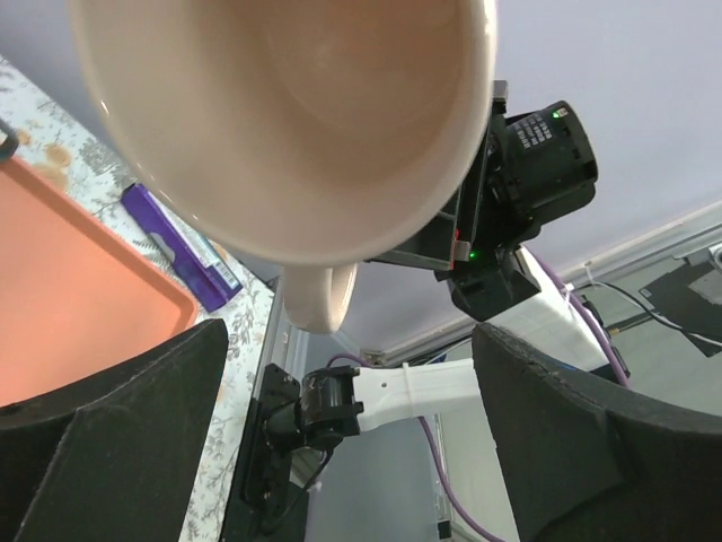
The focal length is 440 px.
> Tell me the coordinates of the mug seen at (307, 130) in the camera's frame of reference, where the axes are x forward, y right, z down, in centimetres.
(14.5, -1.5, -4.7)
